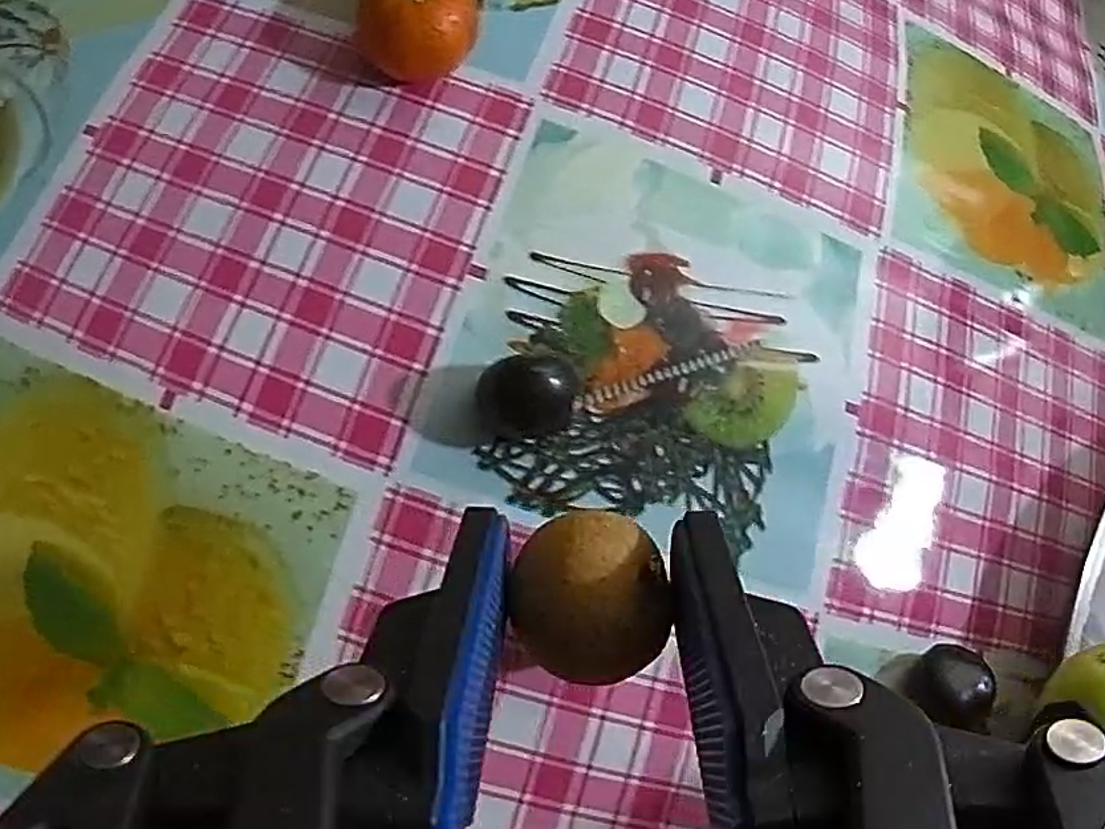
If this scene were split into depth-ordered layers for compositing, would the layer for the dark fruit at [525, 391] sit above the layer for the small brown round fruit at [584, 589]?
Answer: no
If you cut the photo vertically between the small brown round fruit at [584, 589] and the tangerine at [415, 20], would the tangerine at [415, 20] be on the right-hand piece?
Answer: no
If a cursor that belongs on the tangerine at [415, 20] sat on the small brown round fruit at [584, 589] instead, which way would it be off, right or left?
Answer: right
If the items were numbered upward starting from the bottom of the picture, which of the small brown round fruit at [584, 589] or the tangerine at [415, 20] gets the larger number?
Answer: the tangerine
